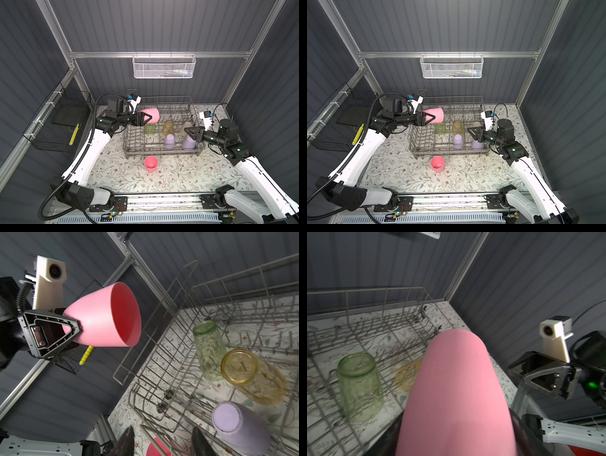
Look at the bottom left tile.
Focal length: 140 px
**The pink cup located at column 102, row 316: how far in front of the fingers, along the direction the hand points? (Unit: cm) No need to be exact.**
Around 12 cm forward.

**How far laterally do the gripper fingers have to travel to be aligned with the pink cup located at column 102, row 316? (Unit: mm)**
It's 73 mm left.

